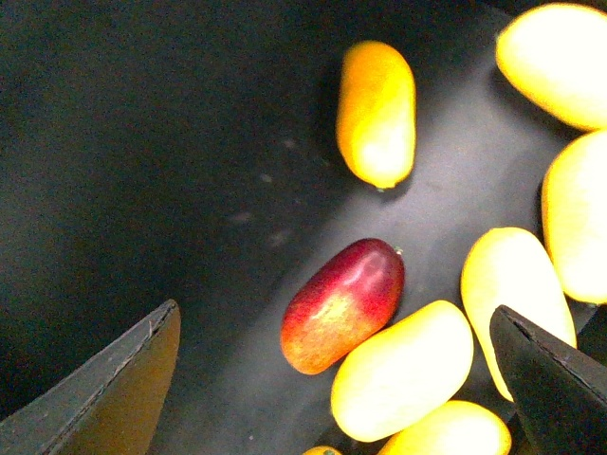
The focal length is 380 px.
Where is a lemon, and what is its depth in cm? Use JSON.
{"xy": [574, 189], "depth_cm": 23.2}
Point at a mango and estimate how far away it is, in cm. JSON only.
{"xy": [405, 372], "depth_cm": 23.6}
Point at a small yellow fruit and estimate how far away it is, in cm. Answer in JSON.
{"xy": [376, 108], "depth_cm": 27.1}
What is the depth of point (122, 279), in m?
0.352
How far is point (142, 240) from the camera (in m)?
0.351
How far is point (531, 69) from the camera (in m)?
0.252
